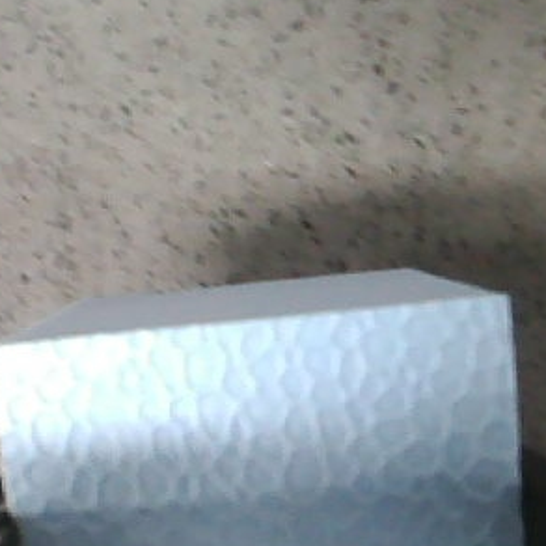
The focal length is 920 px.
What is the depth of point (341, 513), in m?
0.106
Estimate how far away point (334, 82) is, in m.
0.207
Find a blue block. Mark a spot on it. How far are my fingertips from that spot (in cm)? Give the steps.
Where the fingertips would meet: at (288, 528), depth: about 11.7 cm
Blue block: at (263, 502), depth: about 10.6 cm
Forward = object depth - fingertip depth = 10.6 - 11.7 = -1.1 cm
Right of the fingertips: about -0.3 cm
Down from the fingertips: about -0.6 cm
Distance = sqrt(forward^2 + right^2 + down^2) = sqrt((-1.1)^2 + (-0.3)^2 + (-0.6)^2) = 1.3 cm
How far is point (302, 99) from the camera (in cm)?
20.8
